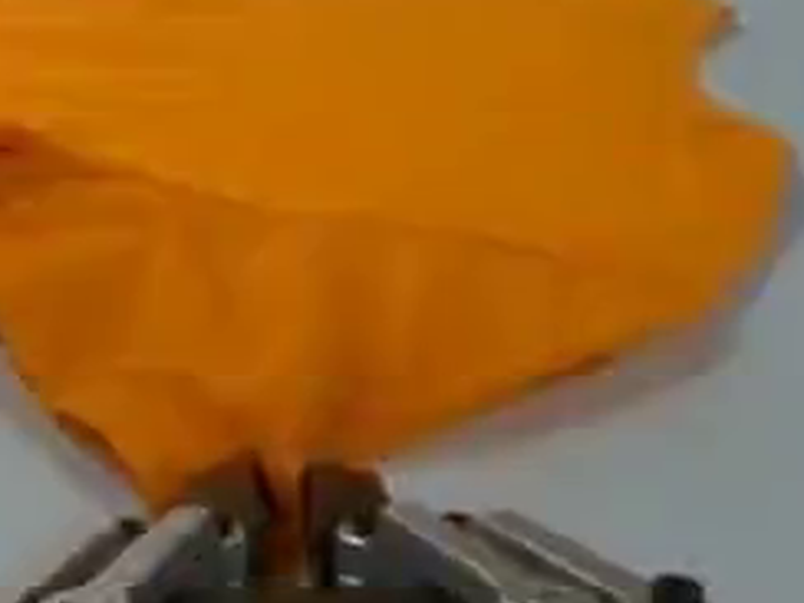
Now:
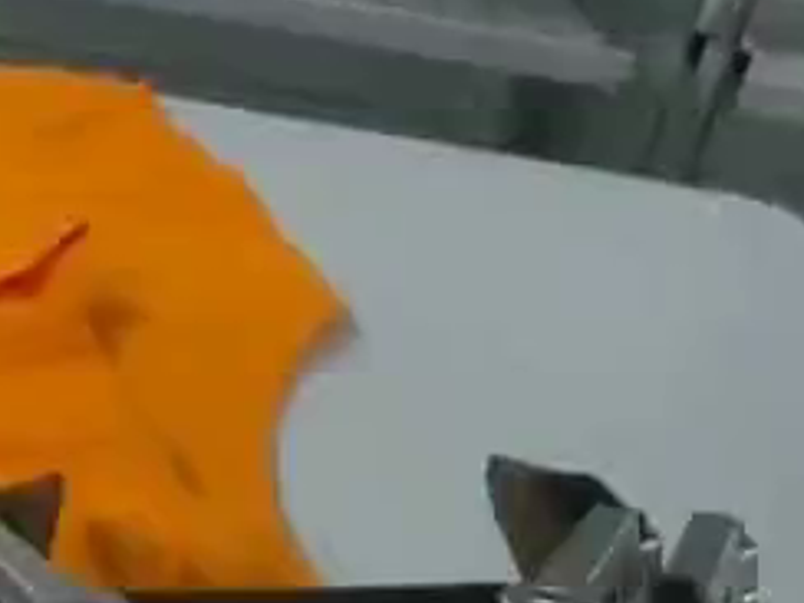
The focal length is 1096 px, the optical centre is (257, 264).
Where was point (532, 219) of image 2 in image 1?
out of view
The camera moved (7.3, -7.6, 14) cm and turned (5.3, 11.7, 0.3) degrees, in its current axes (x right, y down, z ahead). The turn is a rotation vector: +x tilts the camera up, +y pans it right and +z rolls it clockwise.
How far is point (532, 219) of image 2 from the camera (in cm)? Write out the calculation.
In image 1: out of view, so can't triangulate
Depth ≈ 50.7 cm
